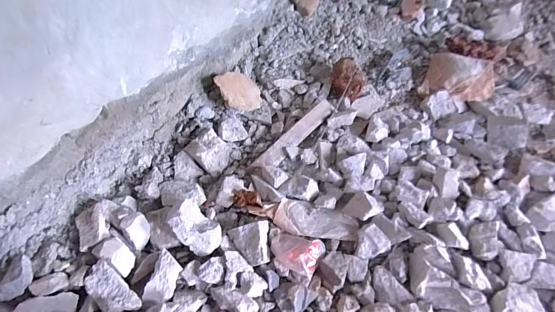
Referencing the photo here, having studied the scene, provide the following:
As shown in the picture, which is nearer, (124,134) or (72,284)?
(72,284)

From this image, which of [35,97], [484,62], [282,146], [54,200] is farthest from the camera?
[484,62]

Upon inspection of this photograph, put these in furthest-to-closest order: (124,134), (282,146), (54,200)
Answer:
(282,146)
(124,134)
(54,200)

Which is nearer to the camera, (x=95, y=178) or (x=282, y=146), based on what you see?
(x=95, y=178)

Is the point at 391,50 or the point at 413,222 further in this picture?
the point at 391,50

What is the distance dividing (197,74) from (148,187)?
31.2 cm

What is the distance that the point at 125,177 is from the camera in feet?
2.075

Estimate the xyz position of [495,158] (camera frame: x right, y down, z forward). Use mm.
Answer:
(483, 5, 688)

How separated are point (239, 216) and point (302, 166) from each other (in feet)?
0.592

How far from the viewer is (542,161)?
66.6 cm

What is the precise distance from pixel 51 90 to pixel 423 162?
718mm

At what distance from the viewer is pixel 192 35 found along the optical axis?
2.177 ft

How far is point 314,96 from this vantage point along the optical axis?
81.1cm

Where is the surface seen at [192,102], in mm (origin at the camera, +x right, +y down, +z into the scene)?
(-203, -128, 734)

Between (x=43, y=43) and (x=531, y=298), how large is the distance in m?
0.854

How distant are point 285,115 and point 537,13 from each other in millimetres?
1027

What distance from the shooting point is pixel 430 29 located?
1.013 m

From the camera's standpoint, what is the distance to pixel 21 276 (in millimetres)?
482

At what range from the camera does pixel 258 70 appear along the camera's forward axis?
2.778 ft

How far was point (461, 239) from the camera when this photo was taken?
56.8 cm

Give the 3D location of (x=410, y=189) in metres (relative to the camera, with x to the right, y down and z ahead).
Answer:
(0.270, 0.067, 0.631)

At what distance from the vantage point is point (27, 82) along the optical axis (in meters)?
0.427

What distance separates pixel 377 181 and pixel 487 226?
0.214 m
